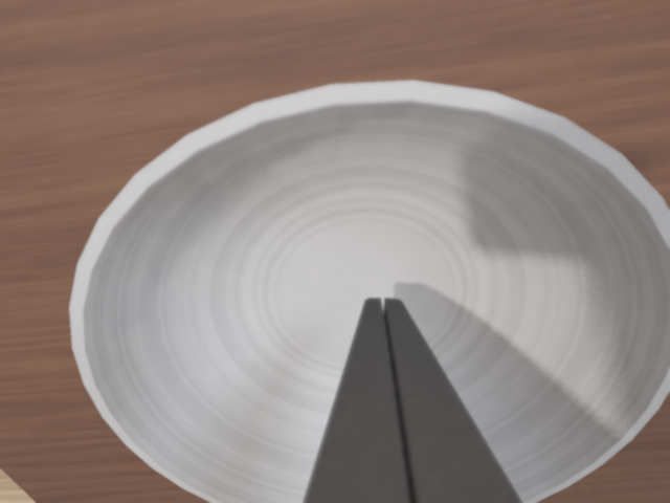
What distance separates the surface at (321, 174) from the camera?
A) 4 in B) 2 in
A)
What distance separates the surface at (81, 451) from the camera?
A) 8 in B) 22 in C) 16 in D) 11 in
A)
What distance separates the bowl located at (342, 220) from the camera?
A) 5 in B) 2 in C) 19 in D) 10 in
A)
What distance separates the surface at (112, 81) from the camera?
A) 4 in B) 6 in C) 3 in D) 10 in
A)
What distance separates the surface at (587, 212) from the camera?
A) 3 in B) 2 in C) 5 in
A)
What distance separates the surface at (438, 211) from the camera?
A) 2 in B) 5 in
B)
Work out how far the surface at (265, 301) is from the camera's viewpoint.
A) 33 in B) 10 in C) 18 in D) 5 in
D)
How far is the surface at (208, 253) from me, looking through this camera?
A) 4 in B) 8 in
A)
